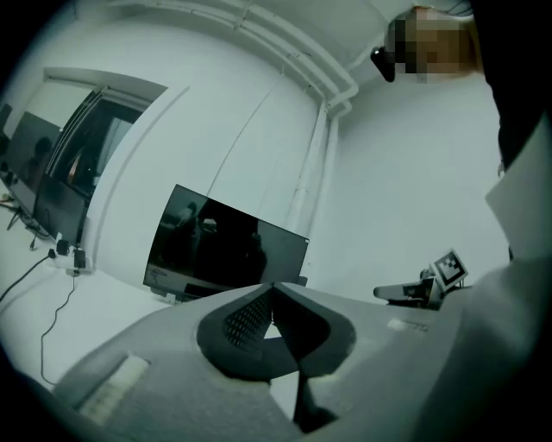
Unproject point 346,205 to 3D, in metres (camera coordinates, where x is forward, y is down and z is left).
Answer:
(1.078, -0.129, -0.642)

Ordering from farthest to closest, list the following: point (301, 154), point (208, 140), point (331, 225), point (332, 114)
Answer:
point (332, 114) > point (331, 225) > point (301, 154) > point (208, 140)

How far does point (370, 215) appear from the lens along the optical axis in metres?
0.862

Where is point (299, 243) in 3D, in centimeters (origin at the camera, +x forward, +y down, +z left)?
(62.0, 11.5, -12.2)

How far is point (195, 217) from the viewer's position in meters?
0.414

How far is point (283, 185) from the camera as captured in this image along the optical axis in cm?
88.3

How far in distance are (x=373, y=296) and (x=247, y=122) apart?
1411mm

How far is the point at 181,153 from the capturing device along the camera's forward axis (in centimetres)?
56.4

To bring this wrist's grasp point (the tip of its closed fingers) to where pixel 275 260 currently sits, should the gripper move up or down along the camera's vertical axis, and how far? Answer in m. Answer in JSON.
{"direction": "down", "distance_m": 0.125}

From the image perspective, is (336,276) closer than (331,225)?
Yes

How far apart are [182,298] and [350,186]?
1448mm

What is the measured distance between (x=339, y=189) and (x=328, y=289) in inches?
36.42

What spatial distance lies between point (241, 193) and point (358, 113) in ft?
6.220

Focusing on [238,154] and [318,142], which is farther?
[318,142]

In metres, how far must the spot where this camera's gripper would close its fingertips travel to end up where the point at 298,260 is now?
0.536

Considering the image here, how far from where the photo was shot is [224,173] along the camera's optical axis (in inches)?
26.98

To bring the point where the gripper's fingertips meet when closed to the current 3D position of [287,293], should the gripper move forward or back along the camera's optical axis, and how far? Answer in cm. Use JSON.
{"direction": "back", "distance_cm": 2.3}

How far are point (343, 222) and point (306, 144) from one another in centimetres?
74.5

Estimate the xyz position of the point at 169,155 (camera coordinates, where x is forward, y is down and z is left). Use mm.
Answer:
(532, -332, 547)

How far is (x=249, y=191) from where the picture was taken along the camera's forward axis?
0.760 m

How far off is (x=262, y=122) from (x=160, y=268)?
3.403 feet

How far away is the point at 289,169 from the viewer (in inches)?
36.03

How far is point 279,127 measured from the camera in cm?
88.7

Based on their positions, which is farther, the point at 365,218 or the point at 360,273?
the point at 365,218

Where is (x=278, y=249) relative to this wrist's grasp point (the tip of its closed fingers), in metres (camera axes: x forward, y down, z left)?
(0.452, 0.077, -0.008)

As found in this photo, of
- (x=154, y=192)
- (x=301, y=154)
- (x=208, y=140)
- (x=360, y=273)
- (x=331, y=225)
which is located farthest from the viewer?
(x=331, y=225)

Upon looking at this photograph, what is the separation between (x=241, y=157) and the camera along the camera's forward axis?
0.738m
